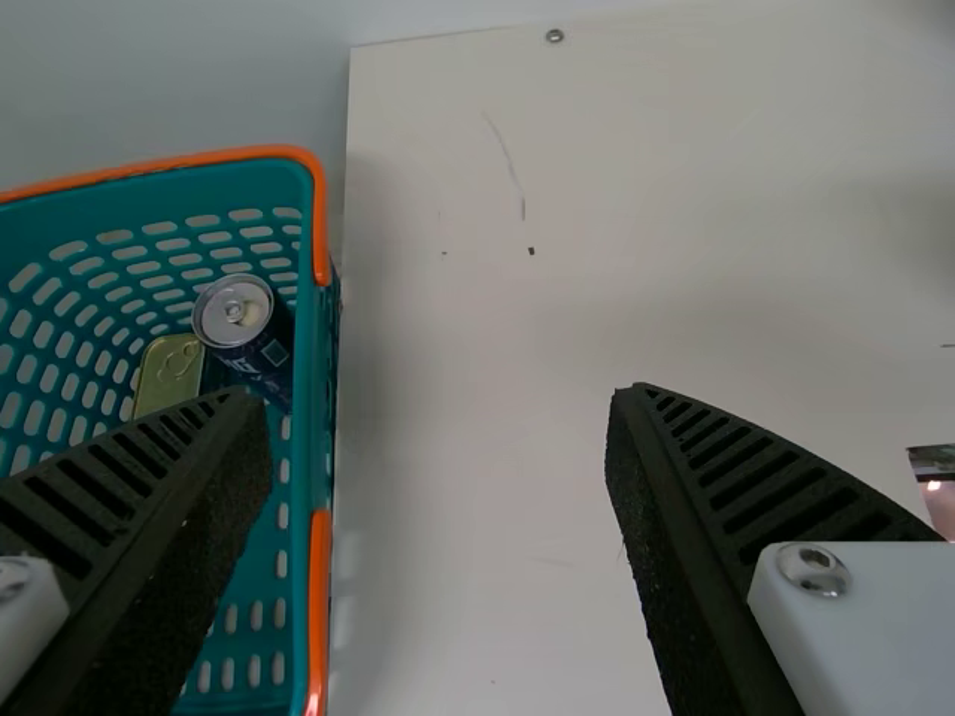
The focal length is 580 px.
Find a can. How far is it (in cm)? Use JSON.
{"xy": [246, 328], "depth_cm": 36.6}
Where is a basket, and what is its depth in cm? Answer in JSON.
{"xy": [111, 252], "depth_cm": 44.6}
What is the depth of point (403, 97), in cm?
45.6
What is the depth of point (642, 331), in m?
0.355
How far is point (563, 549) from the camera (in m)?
0.307
